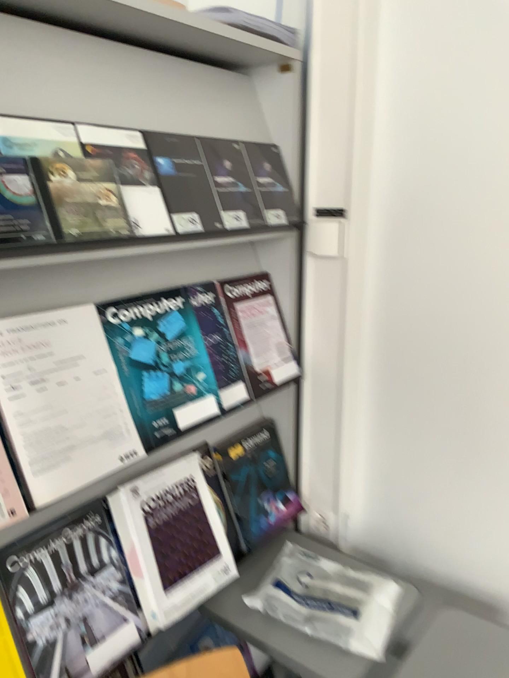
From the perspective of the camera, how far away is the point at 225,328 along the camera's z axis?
120 centimetres

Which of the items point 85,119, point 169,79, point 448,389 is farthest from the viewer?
point 448,389

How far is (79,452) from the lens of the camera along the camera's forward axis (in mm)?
870

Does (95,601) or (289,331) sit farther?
(289,331)

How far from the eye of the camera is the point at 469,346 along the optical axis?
121 centimetres

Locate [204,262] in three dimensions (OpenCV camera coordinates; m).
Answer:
(-0.11, -0.15, 1.21)

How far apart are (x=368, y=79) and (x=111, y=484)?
3.18ft

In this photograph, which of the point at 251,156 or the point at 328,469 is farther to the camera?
the point at 328,469

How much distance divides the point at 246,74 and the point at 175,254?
0.45 m

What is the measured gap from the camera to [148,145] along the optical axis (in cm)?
98

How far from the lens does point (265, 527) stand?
52.4 inches

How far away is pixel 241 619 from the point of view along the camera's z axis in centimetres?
117

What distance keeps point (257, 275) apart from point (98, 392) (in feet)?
1.73

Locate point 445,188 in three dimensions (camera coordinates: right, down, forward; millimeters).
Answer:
(402, -301, 1179)

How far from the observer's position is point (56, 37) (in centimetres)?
88

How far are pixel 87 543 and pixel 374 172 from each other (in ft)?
3.13

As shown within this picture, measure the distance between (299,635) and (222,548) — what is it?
227 millimetres

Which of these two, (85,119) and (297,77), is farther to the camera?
(297,77)

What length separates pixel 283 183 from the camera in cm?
126

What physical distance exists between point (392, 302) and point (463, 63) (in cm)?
51

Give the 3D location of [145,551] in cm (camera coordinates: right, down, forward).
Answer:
(-20, 42, 107)

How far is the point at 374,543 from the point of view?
1.45m

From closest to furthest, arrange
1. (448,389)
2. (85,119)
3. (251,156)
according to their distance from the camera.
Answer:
1. (85,119)
2. (251,156)
3. (448,389)
